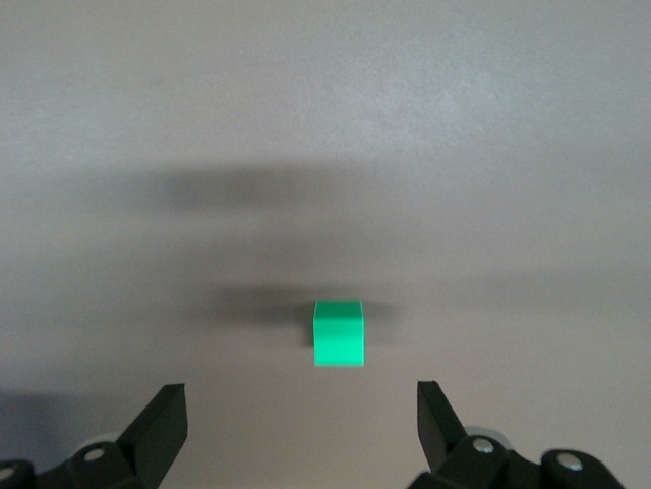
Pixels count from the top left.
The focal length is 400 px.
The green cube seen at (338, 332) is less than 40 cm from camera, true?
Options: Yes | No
Yes
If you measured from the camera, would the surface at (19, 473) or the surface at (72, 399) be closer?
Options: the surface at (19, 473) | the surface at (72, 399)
the surface at (19, 473)
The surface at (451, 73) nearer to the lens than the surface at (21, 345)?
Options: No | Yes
Yes
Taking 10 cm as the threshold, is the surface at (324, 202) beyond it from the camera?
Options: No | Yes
Yes
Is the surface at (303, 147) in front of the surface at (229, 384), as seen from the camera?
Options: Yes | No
Yes
